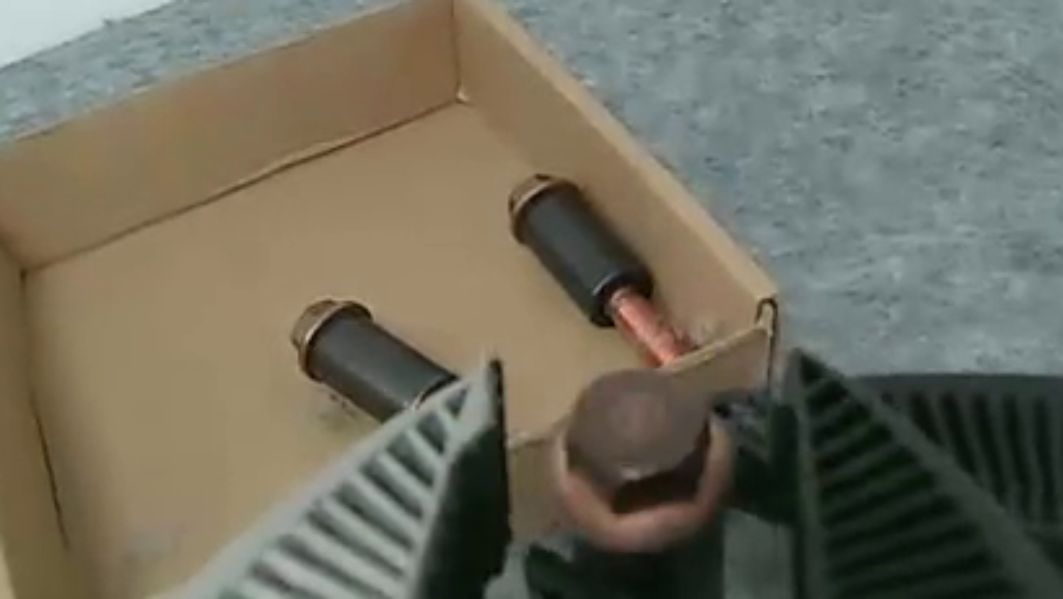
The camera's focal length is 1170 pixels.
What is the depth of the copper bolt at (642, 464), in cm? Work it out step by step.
Actual size ≈ 1.8 cm
Opposite edges: (642, 372), (642, 551)
Size in pixels = 551 − 372 = 179 px
Depth = focal length × actual size / size in pixels = 1170 × 1.8 / 179 = 11.8 cm
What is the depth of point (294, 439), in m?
0.26
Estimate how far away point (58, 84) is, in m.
0.38
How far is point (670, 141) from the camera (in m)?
0.33
